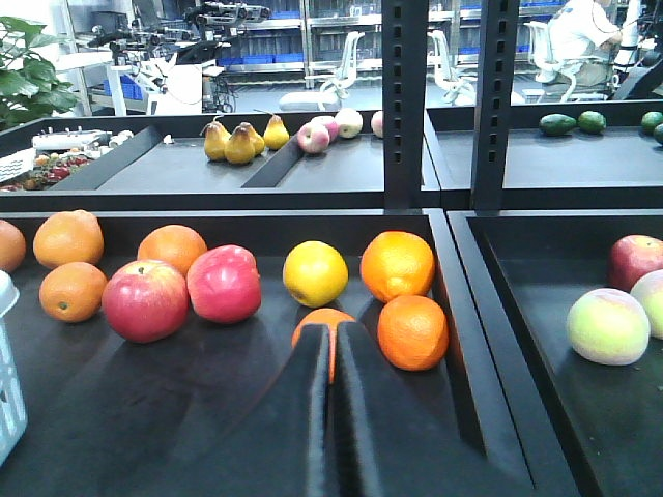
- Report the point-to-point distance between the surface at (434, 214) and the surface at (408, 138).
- 0.117 m
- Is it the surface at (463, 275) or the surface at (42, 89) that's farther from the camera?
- the surface at (42, 89)
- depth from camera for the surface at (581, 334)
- 0.525 m
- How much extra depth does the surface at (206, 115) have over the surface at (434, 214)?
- 0.775 m
